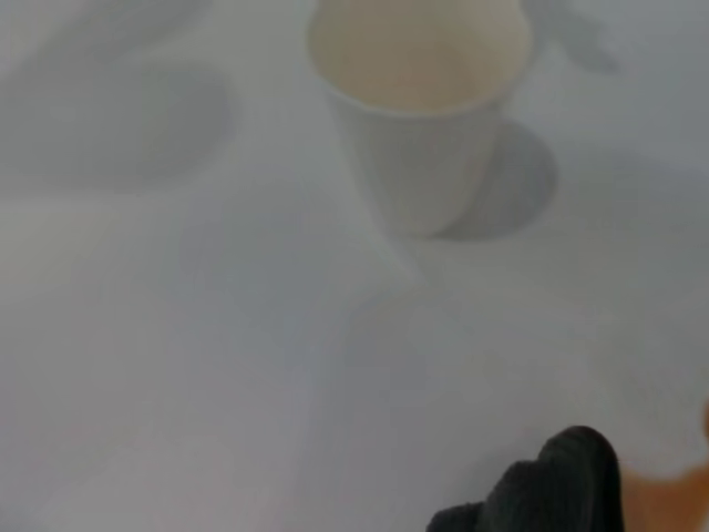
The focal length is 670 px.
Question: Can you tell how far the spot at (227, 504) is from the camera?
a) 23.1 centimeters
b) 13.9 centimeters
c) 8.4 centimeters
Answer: a

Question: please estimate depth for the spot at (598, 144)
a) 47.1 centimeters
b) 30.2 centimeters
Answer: b

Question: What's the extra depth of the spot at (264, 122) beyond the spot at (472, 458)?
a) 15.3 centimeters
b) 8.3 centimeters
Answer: b

